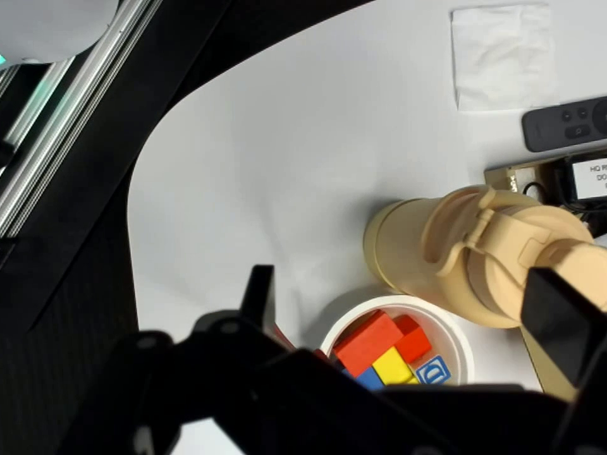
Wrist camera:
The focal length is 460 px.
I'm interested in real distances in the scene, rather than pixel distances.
Straight-line distance, the spot at pixel (342,335) to the spot at pixel (448,84)? Roughly is fine.
Answer: The straight-line distance between the spot at pixel (342,335) and the spot at pixel (448,84) is 284 millimetres.
How far is the spot at pixel (342,335) from where the picture was taken? Roughly is fine.
Answer: The spot at pixel (342,335) is at a depth of 438 millimetres.
From the viewpoint of this shot, is the spot at pixel (288,235) under 300 millimetres away? True or false?
Answer: False
Give me the direct distance from the spot at pixel (187,309) to the spot at pixel (288,235). Roughly is fine.
Answer: The segment joining the spot at pixel (187,309) and the spot at pixel (288,235) has a length of 124 millimetres.
